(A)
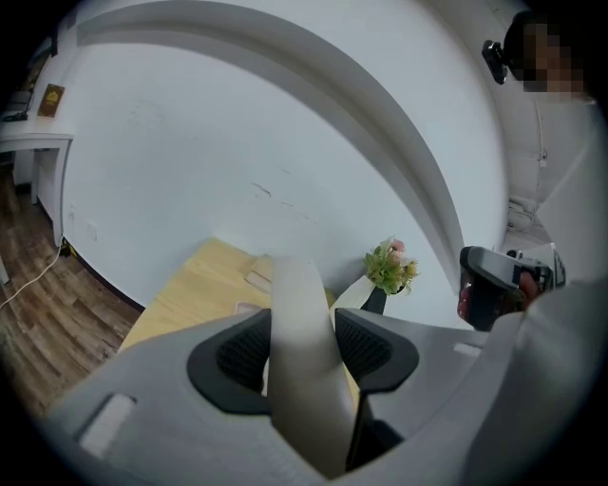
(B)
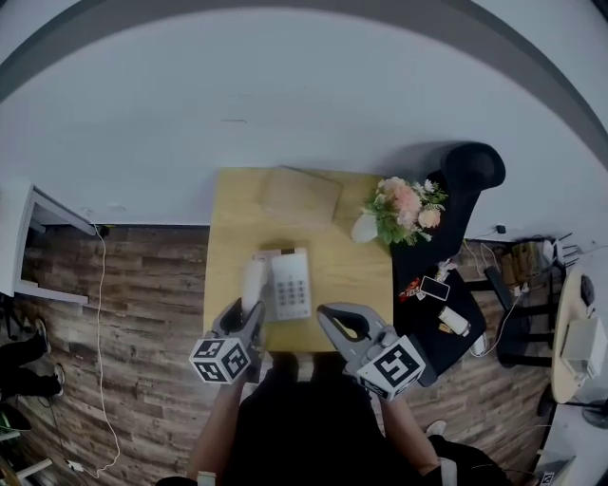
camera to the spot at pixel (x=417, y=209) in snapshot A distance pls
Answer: 68.1 cm.
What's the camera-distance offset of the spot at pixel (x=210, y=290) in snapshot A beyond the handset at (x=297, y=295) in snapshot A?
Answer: 18.3 cm.
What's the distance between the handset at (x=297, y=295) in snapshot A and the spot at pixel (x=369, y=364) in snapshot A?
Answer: 7.4 cm.
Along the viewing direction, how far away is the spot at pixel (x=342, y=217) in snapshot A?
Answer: 59.8 cm.
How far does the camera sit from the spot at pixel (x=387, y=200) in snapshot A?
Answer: 61.9 cm.
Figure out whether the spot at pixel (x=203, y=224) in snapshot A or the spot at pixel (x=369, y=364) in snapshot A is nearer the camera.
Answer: The spot at pixel (x=369, y=364) in snapshot A.
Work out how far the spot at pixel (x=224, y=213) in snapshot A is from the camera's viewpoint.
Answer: 48.7 cm.
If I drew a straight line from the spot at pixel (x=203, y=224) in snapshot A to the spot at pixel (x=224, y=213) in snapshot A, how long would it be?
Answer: 9.6 cm.
